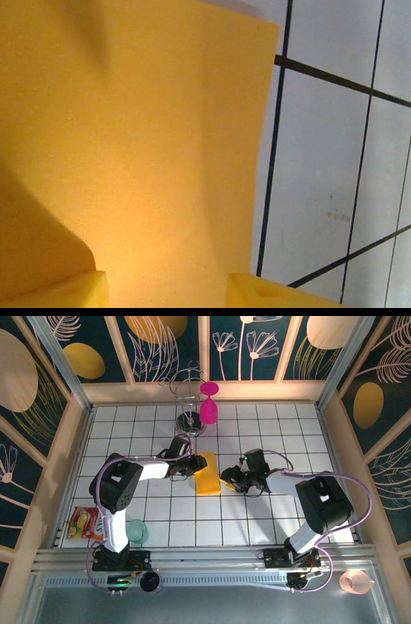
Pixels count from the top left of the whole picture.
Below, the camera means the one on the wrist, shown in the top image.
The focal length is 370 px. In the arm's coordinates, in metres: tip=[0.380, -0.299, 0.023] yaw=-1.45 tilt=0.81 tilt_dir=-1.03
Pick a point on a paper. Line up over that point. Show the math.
Paper: pixel (125, 119)
Where the gripper would land: (134, 273)
Offset right in the picture ≈ -0.003 m
Offset up in the picture ≈ 0.044 m
Picture right, in the arm's axes = (cos(yaw), sin(yaw)) = (cos(-1.45), sin(-1.45)) = (0.121, -0.993)
Picture up, in the arm's axes = (-sin(yaw), cos(yaw)) = (0.993, 0.121)
Move = offset right × picture right + offset up × picture up = -0.003 × (0.121, -0.993) + 0.044 × (0.993, 0.121) = (0.043, 0.008) m
New position = tip + move = (0.380, -0.299) + (0.043, 0.008) = (0.423, -0.291) m
Distance to move = √(0.043² + 0.008²) = 0.044 m
Lined up before moving (within 0.02 m)? 0.044 ≥ 0.02, so no
